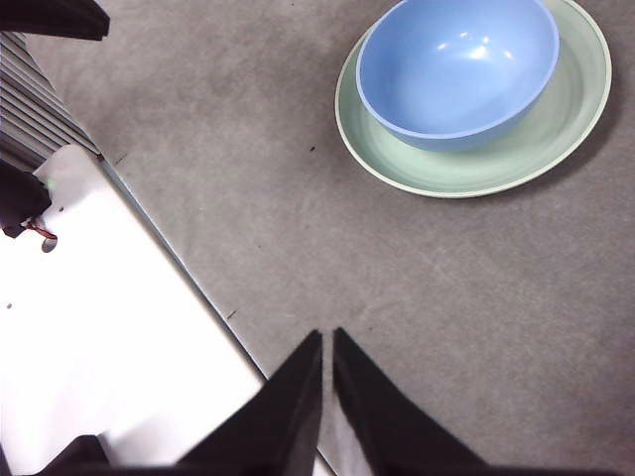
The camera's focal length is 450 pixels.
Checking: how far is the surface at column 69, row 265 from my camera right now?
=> 42.9 cm
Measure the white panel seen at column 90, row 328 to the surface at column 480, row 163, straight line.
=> 35.2 cm
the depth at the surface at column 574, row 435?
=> 26.0 cm
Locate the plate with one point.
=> column 556, row 130
